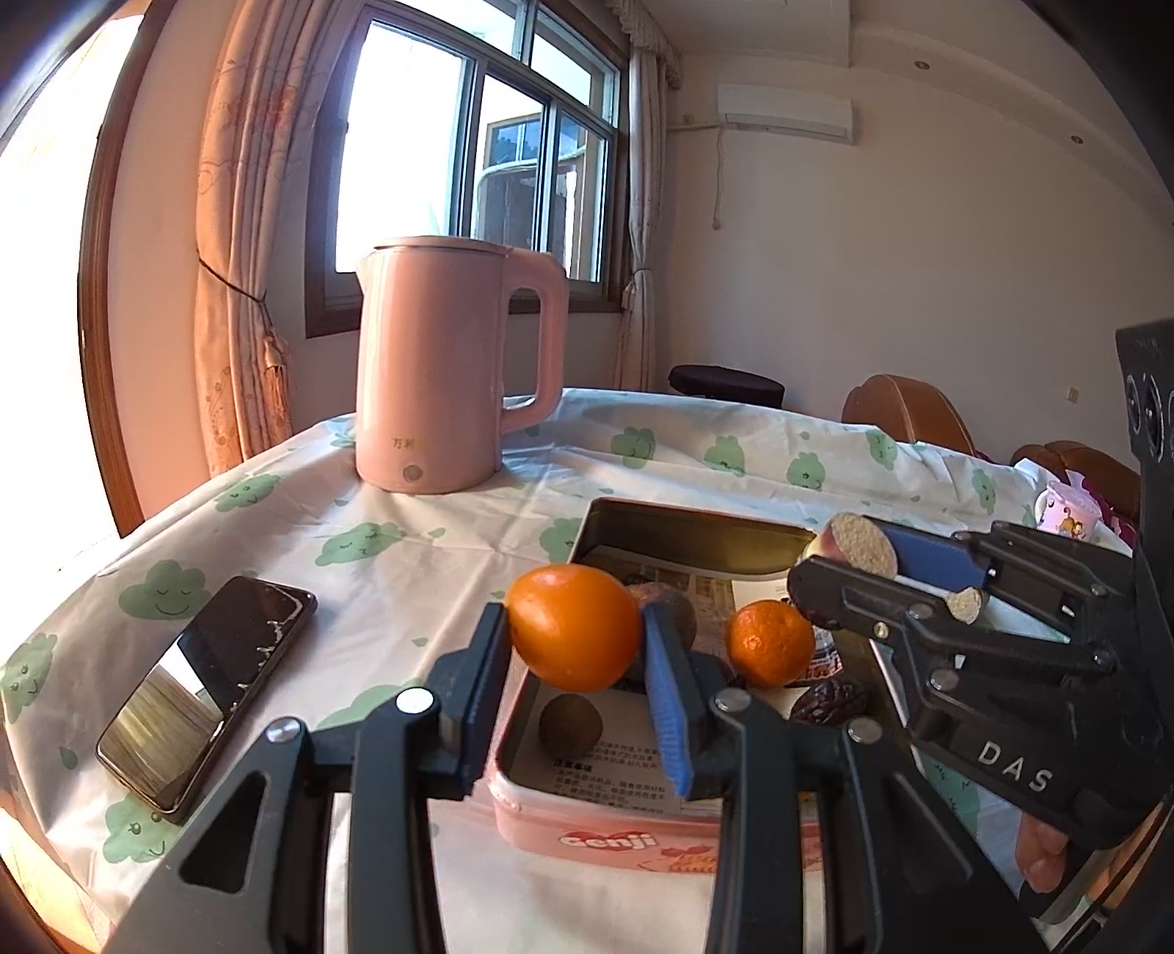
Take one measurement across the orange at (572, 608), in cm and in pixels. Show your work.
Real size ≈ 3.4 cm
Edges: (563, 564), (589, 691)
Size in the image = √((589 − 563)² + (691 − 564)²) = 130 px
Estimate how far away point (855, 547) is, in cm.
12.8
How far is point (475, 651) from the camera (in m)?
0.094
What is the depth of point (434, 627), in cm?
22.5
